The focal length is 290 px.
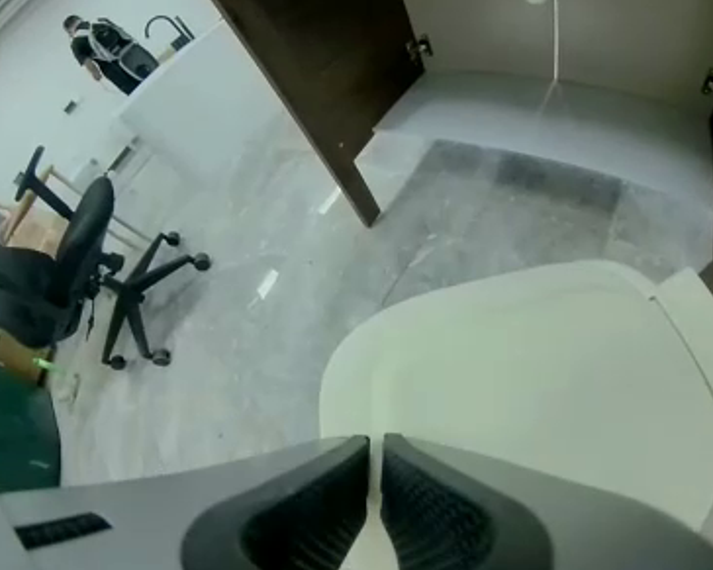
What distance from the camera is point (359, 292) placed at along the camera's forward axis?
2.489 ft

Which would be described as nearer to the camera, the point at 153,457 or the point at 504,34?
the point at 504,34

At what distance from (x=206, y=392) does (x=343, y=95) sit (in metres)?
0.92

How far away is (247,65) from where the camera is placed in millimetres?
1302

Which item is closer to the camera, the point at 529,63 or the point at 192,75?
the point at 529,63

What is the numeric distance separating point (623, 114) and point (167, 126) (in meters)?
1.70

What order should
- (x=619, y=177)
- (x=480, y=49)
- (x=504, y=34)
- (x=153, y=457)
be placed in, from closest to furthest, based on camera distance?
(x=619, y=177) < (x=504, y=34) < (x=480, y=49) < (x=153, y=457)

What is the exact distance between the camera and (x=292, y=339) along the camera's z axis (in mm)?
789

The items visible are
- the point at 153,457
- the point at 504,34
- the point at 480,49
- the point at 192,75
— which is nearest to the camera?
the point at 504,34

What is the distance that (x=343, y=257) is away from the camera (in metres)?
0.83

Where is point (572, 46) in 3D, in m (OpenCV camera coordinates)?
(0.451, -0.521, 0.426)

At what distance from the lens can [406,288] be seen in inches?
27.70

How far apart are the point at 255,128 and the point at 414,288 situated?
4.549ft

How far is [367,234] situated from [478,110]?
0.43 meters

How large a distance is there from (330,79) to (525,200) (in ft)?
1.78

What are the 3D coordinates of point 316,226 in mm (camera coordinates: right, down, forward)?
(-130, -189, 937)

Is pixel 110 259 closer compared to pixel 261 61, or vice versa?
pixel 261 61

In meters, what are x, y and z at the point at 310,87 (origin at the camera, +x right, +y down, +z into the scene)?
(-0.096, -0.388, 0.516)

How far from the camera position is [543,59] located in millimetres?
498

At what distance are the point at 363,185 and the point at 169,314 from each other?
957 mm

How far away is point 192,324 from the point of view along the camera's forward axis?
101.9 centimetres

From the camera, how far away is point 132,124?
1128 millimetres

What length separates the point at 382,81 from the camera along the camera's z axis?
0.64 meters
